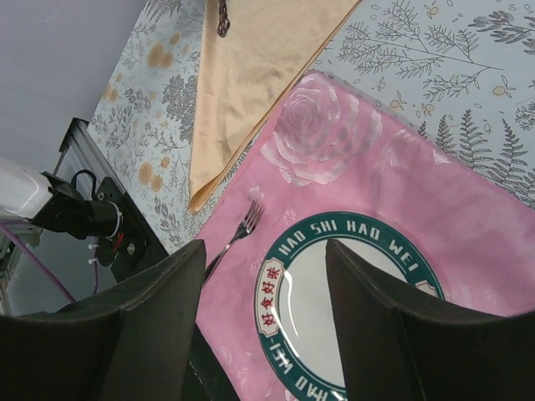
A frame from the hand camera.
**Question:** How far sideways must you move the gripper to be aligned with the cloth at pixel (273,39)?
**Answer:** Right 0.008 m

**Question:** do i go right to grab the plate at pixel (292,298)?
**Answer:** Yes

**Question:** Is the silver fork positioned less than 0.6 m from the arm's fingertips?
**Answer:** Yes

